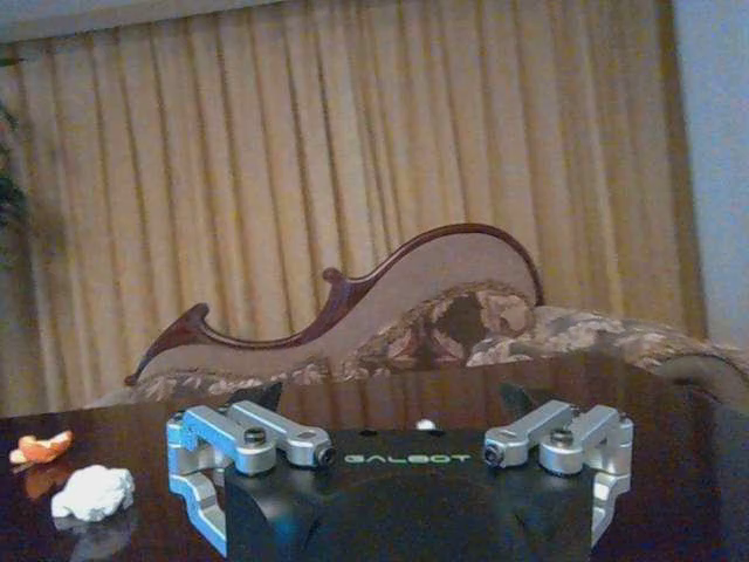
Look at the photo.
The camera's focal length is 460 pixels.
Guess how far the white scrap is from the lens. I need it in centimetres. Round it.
34 cm
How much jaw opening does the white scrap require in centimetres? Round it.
4 cm
